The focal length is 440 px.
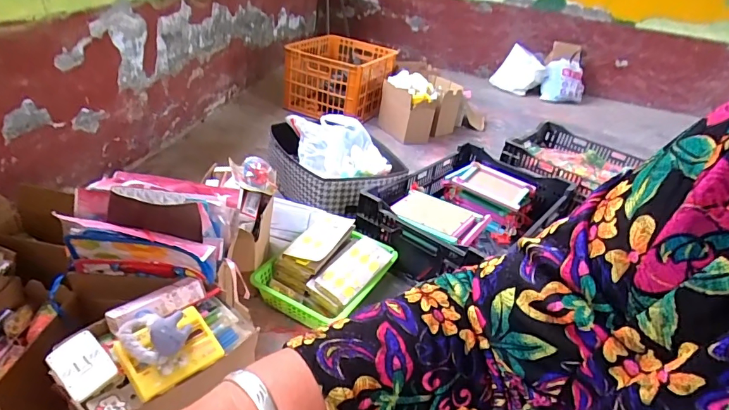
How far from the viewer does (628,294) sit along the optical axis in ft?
0.71

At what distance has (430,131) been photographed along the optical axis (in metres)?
2.19

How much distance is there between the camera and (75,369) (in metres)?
0.58

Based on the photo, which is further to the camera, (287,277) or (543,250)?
(287,277)

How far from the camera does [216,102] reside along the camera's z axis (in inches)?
84.40

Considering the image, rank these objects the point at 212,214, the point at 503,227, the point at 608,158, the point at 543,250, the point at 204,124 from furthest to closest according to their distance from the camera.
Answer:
1. the point at 204,124
2. the point at 608,158
3. the point at 503,227
4. the point at 212,214
5. the point at 543,250

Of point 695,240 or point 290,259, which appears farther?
point 290,259

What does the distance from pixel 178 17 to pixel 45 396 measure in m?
1.46

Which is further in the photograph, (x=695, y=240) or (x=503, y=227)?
(x=503, y=227)

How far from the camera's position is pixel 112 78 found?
1367 millimetres

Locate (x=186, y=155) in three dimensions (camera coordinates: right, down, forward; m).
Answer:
(-0.746, -0.205, 1.857)

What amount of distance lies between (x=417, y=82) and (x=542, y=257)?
1.87 m

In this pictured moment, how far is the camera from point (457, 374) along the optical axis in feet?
0.96

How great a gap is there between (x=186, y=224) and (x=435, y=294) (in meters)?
0.53

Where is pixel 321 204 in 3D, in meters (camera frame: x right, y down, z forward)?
(-0.123, -0.001, 1.280)

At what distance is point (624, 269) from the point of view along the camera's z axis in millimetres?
221

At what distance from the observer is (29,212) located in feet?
3.11

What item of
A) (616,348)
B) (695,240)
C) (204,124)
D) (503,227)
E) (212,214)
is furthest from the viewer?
(204,124)

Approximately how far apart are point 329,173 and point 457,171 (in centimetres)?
43.3

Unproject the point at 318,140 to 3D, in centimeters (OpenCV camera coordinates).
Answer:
(-15.3, -21.5, 148.3)

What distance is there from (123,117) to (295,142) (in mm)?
560

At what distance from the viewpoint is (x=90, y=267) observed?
71.8 centimetres

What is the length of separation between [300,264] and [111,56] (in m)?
0.92
